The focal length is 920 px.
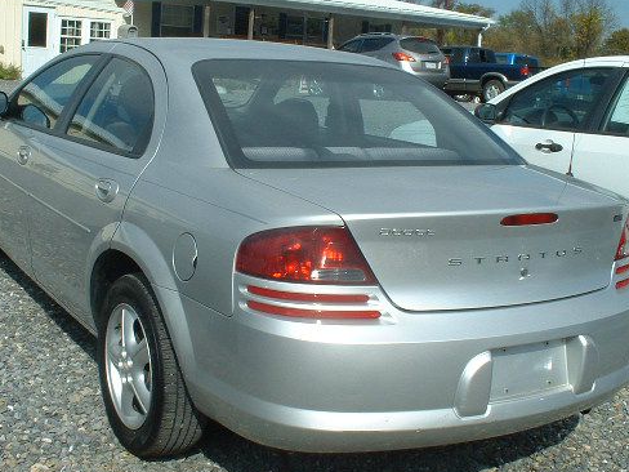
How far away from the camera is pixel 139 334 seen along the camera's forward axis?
11.3ft

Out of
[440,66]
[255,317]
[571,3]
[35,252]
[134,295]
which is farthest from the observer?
[571,3]

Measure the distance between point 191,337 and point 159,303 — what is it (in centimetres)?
23

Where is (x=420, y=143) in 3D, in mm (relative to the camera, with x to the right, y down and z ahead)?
(458, -397, 3987)

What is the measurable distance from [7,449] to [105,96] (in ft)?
5.24

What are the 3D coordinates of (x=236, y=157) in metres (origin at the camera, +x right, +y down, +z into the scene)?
(-0.28, -0.28, 3.29)

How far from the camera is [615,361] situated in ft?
10.8

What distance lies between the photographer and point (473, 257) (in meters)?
2.96

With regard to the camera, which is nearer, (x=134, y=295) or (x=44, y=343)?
(x=134, y=295)

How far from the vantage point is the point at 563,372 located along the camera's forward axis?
123 inches

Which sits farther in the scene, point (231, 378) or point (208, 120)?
point (208, 120)

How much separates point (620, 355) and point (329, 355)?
119 cm

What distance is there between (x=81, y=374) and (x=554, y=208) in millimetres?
2253

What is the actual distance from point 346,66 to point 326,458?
5.81ft

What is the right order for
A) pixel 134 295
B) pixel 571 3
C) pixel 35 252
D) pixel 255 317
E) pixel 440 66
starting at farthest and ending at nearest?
pixel 571 3 > pixel 440 66 > pixel 35 252 > pixel 134 295 > pixel 255 317

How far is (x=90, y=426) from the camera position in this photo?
12.0 ft

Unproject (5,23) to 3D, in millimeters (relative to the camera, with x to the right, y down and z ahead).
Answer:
(-9121, -6266, 26834)

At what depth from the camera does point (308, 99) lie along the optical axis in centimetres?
386

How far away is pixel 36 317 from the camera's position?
4885 millimetres

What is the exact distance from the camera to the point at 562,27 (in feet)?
161

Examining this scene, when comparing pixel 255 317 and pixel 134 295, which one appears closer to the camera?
pixel 255 317

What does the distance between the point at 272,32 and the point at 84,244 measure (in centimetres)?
2980

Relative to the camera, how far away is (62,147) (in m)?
4.18
